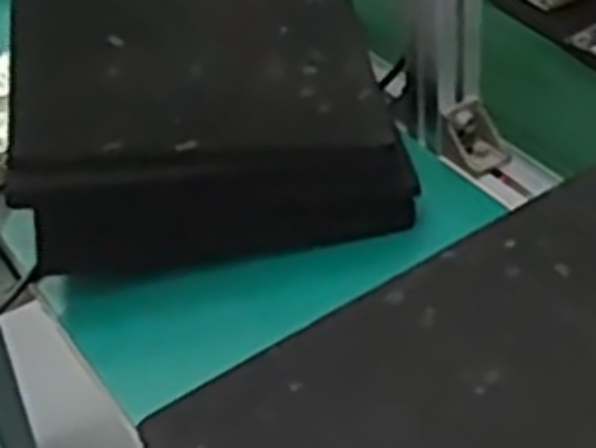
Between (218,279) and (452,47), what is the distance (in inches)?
9.22

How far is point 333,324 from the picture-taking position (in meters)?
0.637

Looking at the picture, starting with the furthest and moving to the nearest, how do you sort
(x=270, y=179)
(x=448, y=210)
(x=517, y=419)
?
(x=448, y=210) > (x=270, y=179) > (x=517, y=419)

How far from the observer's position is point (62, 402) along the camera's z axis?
5.591ft

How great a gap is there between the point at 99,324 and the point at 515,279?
0.889 ft

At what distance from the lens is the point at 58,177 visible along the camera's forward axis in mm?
695

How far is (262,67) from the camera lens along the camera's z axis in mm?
794

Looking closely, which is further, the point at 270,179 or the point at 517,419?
the point at 270,179

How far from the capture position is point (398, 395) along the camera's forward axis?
1.947 ft

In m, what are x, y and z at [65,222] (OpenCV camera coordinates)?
(-0.147, -0.001, 0.715)

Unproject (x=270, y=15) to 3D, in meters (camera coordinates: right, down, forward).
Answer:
(-0.021, -0.157, 0.844)

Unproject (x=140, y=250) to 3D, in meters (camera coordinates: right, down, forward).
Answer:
(-0.103, 0.017, 0.734)

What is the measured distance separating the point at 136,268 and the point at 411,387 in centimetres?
22.9

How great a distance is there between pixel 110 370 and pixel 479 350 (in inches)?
10.03

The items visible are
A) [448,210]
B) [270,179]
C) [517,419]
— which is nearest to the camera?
[517,419]

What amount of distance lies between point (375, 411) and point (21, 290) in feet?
0.968

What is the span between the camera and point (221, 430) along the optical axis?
581 millimetres

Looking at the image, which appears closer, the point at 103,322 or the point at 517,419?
the point at 517,419

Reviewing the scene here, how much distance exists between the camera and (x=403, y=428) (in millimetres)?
577

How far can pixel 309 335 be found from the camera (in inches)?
24.99

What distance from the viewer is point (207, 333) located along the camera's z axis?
0.750 meters

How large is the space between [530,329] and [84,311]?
0.964ft
